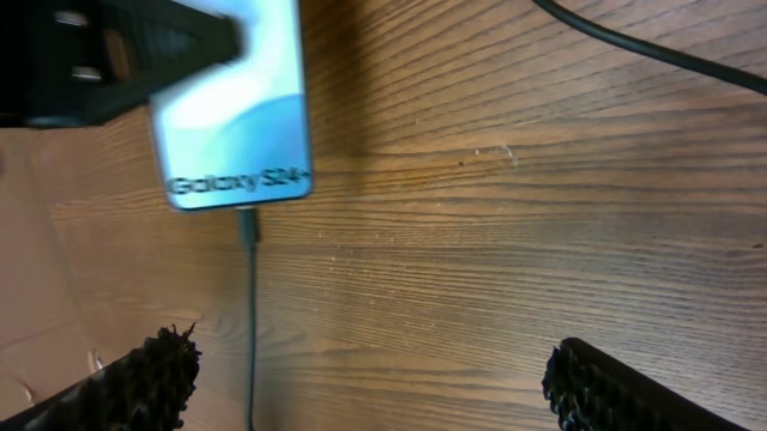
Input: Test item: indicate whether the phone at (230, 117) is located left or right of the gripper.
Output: Left.
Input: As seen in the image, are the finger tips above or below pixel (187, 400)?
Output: Above.
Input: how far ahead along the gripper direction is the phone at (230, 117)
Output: 12.5cm.
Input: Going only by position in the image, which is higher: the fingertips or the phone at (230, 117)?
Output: The phone at (230, 117).
